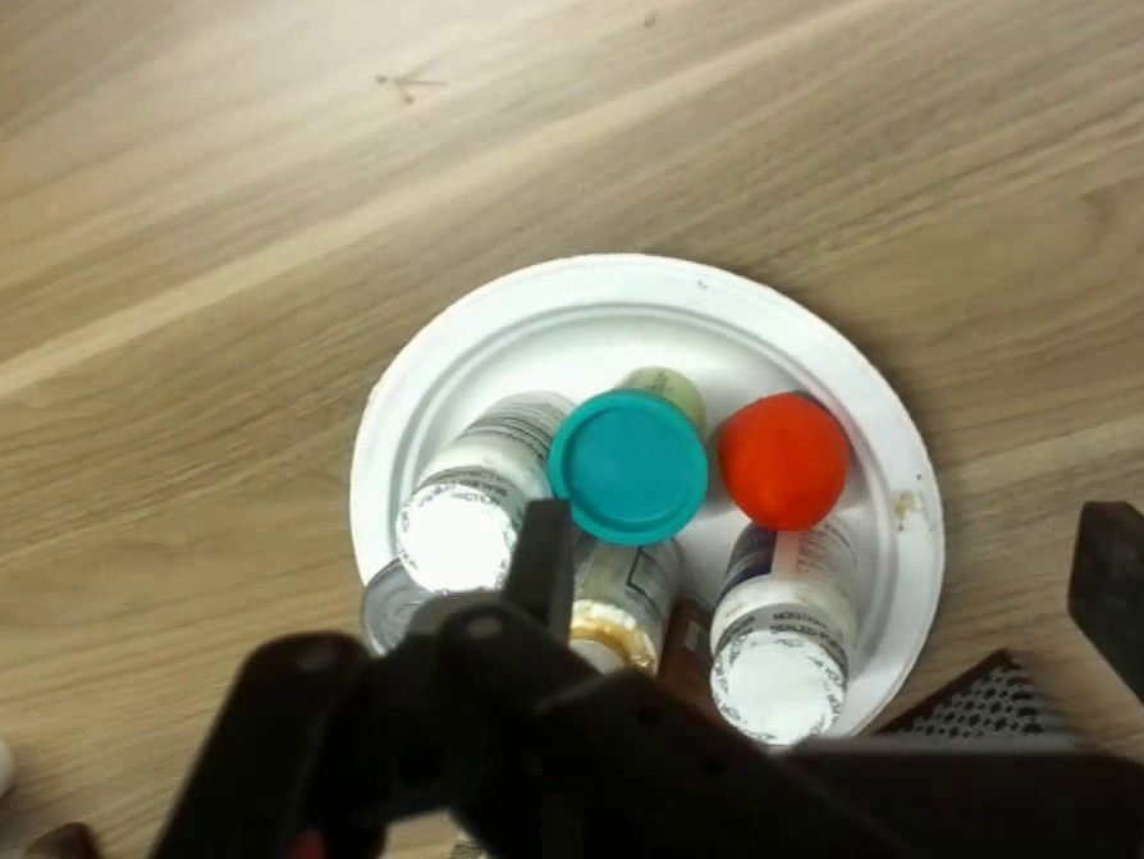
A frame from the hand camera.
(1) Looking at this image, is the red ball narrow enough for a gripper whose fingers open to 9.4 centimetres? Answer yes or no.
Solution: yes
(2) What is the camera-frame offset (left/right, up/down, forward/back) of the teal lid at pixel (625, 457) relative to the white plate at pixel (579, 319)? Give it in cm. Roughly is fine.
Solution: right by 2 centimetres, down by 5 centimetres, back by 3 centimetres
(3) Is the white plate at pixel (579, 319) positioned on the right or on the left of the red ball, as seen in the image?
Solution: left
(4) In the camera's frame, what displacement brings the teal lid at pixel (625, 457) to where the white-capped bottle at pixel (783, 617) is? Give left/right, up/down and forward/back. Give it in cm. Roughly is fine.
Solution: right by 5 centimetres, down by 5 centimetres, back by 2 centimetres
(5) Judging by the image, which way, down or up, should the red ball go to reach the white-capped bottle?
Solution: down
